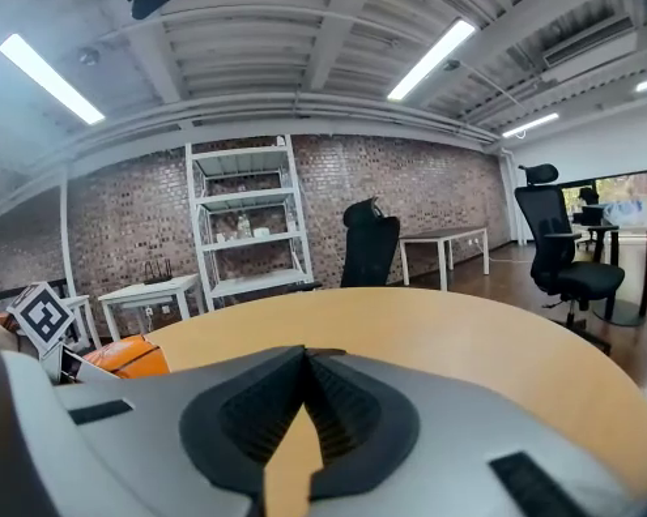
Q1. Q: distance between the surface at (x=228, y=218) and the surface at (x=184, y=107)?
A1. 1.34 m

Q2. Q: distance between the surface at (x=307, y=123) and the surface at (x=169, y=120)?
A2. 1.71 m

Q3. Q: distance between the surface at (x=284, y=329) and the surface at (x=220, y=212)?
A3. 2.04 m

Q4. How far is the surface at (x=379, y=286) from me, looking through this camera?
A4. 0.99 m

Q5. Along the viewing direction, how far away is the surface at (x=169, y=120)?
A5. 1.51 m

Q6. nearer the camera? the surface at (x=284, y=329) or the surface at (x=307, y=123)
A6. the surface at (x=284, y=329)

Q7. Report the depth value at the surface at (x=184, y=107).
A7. 1.46 m

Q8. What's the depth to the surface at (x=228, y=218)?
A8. 2.08 m

